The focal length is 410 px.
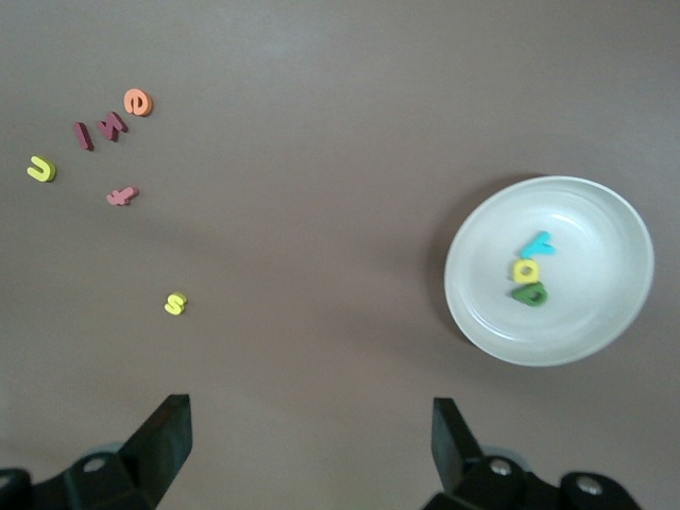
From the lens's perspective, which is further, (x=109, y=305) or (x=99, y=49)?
(x=109, y=305)

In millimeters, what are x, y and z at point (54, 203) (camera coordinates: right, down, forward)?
(-331, -61, 468)

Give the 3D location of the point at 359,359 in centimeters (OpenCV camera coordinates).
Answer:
(2.0, 12.1, 48.2)

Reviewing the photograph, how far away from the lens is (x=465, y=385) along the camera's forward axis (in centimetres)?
47.5

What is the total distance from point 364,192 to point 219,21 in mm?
219

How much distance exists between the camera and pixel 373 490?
1.742ft

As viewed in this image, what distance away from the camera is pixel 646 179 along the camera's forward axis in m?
0.395

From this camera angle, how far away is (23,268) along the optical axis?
49.5 cm

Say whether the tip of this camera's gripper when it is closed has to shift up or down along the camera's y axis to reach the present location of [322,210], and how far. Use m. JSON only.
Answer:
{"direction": "up", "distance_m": 0.108}

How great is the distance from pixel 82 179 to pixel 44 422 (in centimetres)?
35.1

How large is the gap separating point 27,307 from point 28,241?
88 mm

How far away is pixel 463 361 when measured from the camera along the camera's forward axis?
46.8 centimetres

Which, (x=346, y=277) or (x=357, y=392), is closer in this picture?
(x=346, y=277)

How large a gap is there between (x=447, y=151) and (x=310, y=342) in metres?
0.261

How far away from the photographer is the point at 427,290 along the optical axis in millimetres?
450

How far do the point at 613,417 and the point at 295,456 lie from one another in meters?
0.384

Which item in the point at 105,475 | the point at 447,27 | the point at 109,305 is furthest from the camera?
the point at 109,305

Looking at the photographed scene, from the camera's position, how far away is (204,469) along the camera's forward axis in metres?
0.552

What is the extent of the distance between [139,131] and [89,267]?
0.177 meters

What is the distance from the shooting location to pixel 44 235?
48.0 cm

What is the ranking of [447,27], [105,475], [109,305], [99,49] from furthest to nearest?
1. [109,305]
2. [99,49]
3. [447,27]
4. [105,475]

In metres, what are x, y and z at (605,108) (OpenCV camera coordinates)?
(0.246, -0.139, 0.382)

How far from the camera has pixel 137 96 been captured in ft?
1.365

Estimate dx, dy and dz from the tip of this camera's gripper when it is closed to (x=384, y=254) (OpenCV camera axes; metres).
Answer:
(0.055, -0.062, 0.280)

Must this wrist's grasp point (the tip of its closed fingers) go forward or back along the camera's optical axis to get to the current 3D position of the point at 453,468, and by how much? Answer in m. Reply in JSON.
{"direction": "back", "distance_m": 0.044}

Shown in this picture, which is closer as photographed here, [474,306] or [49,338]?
[474,306]

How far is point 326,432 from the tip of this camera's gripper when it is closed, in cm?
38.7
